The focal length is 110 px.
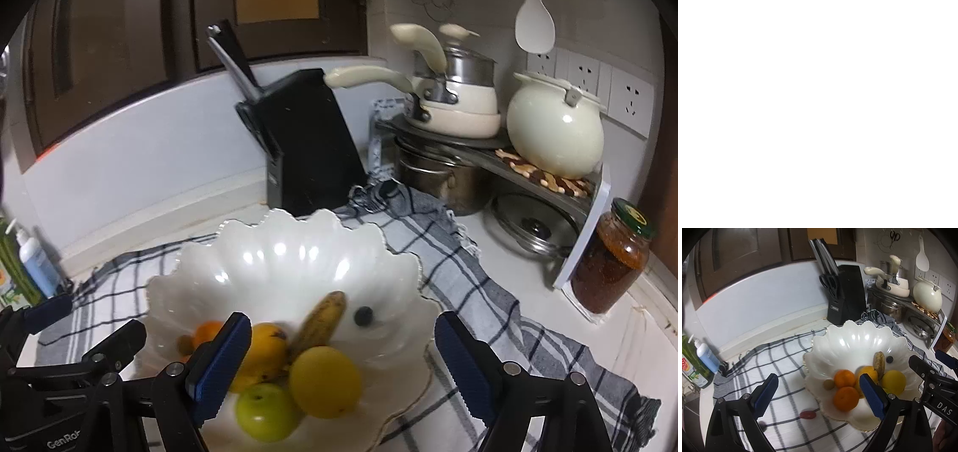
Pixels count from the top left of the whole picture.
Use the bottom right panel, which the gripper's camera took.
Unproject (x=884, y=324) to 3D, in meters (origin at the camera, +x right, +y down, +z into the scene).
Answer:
(0.275, -0.085, 0.378)

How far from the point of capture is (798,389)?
23.4 centimetres

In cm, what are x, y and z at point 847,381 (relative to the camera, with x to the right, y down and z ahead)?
(5.9, 7.2, 19.9)

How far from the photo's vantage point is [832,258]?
216 millimetres

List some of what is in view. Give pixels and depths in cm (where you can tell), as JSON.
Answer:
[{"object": "mango", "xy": [869, 372]}, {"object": "yellow fruit", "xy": [893, 382], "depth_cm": 16.5}, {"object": "black knife block", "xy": [846, 297], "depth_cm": 31.7}, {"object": "blueberry", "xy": [889, 359], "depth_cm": 24.4}, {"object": "red cherry tomato", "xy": [807, 414], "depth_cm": 17.6}, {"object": "browned banana", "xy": [879, 362], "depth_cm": 22.5}]

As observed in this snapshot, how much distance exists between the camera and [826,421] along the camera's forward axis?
176 mm

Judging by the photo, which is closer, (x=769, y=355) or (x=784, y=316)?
(x=769, y=355)

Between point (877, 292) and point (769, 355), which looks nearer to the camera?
point (769, 355)

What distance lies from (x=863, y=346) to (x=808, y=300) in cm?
26.8

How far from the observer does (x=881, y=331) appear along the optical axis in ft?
0.91

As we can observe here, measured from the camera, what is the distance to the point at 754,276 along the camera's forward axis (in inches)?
9.40

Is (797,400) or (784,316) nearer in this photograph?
(797,400)

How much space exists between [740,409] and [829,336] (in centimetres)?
26.1

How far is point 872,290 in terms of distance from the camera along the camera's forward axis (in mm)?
389

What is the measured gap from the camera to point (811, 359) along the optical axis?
230mm

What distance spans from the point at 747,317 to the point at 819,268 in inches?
12.72

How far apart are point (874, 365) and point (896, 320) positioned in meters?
0.30

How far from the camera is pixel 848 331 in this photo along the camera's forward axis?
0.984 feet
